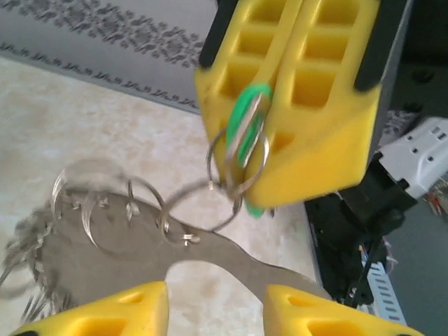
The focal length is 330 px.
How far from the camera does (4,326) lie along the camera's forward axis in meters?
0.283

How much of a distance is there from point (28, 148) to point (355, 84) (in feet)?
1.491

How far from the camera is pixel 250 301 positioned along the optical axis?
1.269 feet

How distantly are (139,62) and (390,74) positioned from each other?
623mm

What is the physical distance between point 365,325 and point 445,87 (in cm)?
9.6

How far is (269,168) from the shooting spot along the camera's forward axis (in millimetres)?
81

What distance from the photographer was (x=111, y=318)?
0.230 feet

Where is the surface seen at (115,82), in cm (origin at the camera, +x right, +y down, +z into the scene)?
(-21.7, -16.9, 66.1)

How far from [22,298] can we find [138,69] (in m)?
0.475

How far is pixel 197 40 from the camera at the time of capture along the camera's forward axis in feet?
2.032

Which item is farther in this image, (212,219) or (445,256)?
(445,256)

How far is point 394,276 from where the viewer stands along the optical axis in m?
0.504

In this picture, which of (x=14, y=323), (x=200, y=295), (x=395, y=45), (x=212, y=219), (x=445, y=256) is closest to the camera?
(x=395, y=45)

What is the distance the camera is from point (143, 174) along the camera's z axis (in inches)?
18.44

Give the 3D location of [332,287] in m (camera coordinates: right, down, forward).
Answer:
(0.144, 0.159, 0.439)

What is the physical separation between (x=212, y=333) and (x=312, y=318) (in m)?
0.310

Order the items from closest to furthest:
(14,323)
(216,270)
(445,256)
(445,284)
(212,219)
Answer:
(14,323) → (216,270) → (212,219) → (445,284) → (445,256)

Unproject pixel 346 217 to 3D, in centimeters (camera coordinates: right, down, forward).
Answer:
(16.8, 6.8, 45.8)

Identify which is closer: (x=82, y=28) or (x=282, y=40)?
(x=282, y=40)

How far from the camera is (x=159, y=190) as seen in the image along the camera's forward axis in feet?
1.505

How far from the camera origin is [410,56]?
12.2cm

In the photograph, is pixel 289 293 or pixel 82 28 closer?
pixel 289 293

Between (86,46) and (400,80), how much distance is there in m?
0.625
